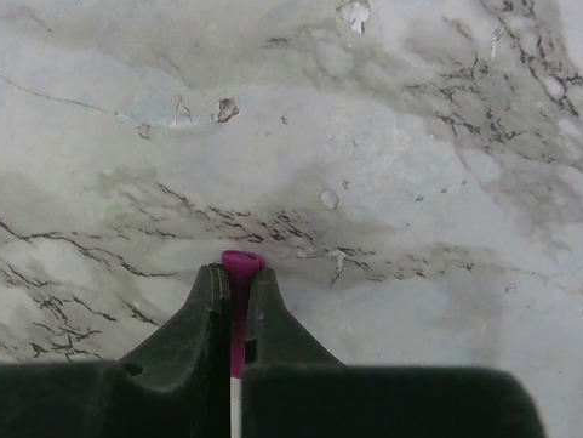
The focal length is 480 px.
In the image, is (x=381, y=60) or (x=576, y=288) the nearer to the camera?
(x=381, y=60)

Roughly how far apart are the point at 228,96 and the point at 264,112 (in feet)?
0.038

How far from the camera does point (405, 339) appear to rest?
16.3cm

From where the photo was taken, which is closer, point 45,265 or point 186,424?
point 186,424

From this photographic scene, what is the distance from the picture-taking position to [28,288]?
0.155 metres

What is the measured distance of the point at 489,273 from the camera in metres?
0.156

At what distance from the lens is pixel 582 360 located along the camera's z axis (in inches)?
6.54

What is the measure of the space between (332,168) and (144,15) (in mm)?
70

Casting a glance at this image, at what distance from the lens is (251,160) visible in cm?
14.5

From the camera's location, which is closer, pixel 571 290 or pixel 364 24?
pixel 364 24

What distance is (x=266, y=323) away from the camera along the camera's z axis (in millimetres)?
95

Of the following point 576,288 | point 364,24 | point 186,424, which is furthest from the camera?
point 576,288

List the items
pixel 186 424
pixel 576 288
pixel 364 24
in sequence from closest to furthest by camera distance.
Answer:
1. pixel 186 424
2. pixel 364 24
3. pixel 576 288

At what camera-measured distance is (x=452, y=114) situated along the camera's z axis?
0.467 feet

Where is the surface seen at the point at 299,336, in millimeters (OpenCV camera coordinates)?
(1, 22, 89)

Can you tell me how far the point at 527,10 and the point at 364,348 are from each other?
0.114 m

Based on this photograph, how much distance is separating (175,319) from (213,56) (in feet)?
0.256

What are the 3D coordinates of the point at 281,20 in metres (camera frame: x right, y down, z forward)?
(-0.003, -0.056, 0.134)

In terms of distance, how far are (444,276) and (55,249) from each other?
0.127 m

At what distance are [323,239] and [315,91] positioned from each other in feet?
0.150

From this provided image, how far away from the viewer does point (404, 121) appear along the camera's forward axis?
0.467ft

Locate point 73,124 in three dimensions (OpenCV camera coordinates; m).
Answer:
(-0.066, -0.029, 0.140)

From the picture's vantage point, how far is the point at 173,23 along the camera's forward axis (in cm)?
13.3
